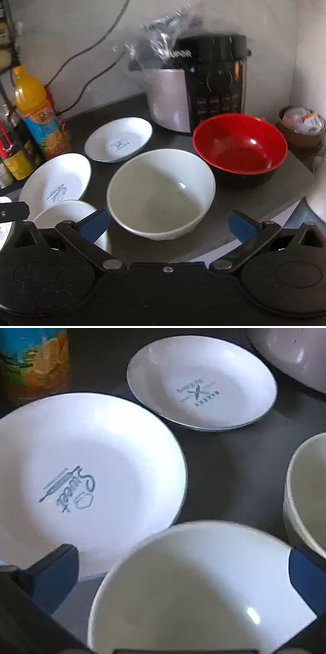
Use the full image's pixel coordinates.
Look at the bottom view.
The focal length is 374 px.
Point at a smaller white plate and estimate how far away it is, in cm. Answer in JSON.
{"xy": [202, 383], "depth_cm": 46.5}
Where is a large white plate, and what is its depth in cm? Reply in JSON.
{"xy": [73, 480], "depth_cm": 35.0}
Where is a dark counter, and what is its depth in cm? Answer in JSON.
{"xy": [229, 473], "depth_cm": 38.2}
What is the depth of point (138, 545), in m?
0.236
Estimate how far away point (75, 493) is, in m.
0.341
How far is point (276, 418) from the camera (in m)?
0.446
